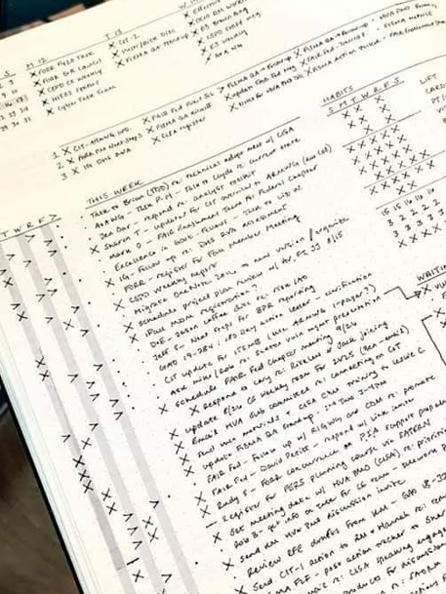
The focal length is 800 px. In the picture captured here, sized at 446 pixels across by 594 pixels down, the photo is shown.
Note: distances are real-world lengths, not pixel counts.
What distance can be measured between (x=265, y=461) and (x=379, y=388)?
0.20ft

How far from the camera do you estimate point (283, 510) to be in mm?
348

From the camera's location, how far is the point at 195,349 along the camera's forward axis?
1.24ft

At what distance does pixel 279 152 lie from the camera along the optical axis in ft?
1.35

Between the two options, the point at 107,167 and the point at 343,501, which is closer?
the point at 343,501

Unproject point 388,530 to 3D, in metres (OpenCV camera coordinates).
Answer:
(0.07, 0.10, 0.34)

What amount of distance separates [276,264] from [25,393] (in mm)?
134

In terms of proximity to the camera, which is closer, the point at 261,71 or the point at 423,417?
the point at 423,417

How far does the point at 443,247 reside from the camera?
1.25 ft

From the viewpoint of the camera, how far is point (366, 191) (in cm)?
40

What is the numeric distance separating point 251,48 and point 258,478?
0.76ft

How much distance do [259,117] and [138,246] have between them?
0.09 m

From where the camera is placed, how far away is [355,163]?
16.0 inches

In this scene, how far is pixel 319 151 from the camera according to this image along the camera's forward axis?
1.35 ft

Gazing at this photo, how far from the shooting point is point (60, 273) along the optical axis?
1.32 feet

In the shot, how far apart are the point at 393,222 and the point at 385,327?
54mm

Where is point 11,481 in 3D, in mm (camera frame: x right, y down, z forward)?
(-187, 164, 714)

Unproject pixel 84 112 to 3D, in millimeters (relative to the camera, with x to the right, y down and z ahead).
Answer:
(-74, -99, 436)

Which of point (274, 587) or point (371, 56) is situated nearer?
point (274, 587)

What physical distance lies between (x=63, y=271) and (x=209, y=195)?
0.27 ft

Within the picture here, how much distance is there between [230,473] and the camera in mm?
357
